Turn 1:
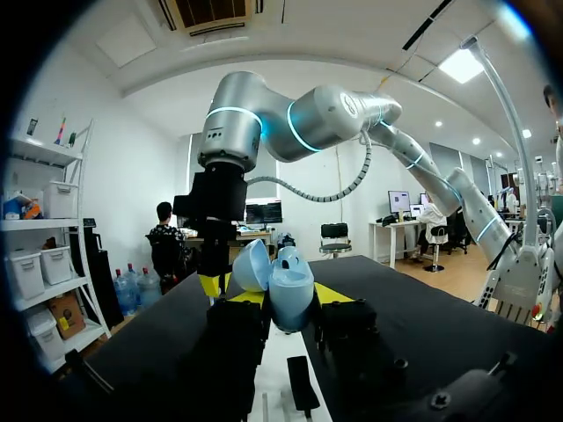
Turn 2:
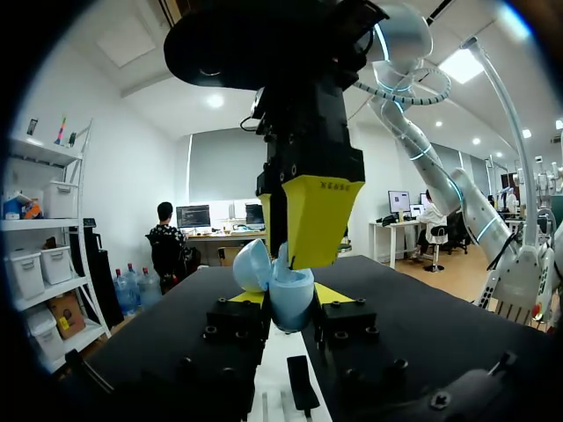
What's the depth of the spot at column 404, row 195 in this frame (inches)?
around 98.8 inches
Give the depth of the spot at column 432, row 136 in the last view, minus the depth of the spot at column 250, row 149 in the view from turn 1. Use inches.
102.3 inches
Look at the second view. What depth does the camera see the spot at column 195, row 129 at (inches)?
around 103.2 inches
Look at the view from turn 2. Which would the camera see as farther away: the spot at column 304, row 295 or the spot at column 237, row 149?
the spot at column 237, row 149
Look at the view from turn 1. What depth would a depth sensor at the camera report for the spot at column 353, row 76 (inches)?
around 61.8 inches
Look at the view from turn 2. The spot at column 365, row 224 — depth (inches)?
around 109.3 inches
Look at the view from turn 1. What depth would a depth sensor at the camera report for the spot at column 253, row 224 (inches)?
around 104.4 inches
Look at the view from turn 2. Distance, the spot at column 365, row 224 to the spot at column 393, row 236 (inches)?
around 25.1 inches
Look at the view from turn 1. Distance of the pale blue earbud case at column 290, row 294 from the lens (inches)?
around 3.5 inches
